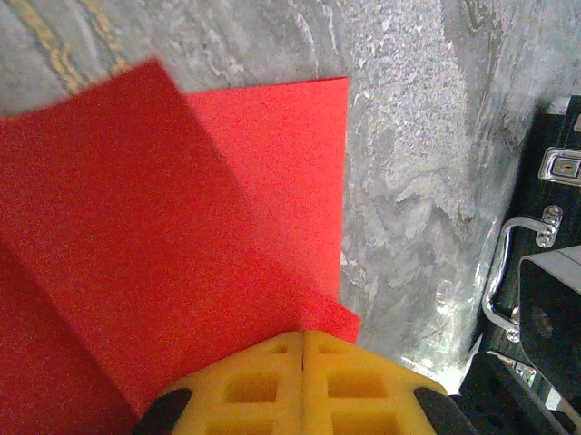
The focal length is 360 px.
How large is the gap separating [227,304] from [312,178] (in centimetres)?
3.3

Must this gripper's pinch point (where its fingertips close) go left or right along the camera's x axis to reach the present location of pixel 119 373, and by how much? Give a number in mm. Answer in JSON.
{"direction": "left", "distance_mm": 29}

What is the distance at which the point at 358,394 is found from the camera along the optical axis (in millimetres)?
72

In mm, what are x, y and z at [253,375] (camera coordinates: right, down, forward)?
(-8, 31, 71)

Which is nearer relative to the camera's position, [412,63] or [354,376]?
[354,376]

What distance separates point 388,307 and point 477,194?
0.109 meters

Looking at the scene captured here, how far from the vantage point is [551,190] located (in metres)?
0.283

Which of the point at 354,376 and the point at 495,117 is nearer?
the point at 354,376

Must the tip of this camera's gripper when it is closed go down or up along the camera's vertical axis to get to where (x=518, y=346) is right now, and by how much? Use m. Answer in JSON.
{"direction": "down", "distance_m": 0.083}

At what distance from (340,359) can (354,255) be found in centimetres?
4.1

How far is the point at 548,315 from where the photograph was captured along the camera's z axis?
11.0cm

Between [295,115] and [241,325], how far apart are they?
0.044 m

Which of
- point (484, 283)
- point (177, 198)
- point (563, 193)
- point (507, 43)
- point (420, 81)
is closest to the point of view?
point (177, 198)

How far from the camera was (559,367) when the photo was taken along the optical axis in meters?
0.111

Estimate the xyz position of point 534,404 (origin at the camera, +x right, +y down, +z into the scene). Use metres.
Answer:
(0.089, 0.070, 0.132)

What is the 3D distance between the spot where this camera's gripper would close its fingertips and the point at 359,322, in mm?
31

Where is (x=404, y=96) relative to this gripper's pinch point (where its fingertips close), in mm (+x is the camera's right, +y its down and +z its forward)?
(32, -72, 14)

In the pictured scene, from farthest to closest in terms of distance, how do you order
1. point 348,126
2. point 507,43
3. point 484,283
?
point 484,283, point 507,43, point 348,126

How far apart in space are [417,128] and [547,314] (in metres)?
0.072

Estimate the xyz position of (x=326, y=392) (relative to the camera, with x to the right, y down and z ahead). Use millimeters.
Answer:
(6, 31, 62)

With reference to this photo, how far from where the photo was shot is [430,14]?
0.347ft

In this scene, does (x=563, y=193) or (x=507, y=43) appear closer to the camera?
(x=507, y=43)

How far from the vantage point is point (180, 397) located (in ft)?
0.199

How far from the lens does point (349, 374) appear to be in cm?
7.1

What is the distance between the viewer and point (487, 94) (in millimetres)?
173

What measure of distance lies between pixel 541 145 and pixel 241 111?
309 mm

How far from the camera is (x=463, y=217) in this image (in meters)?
0.199
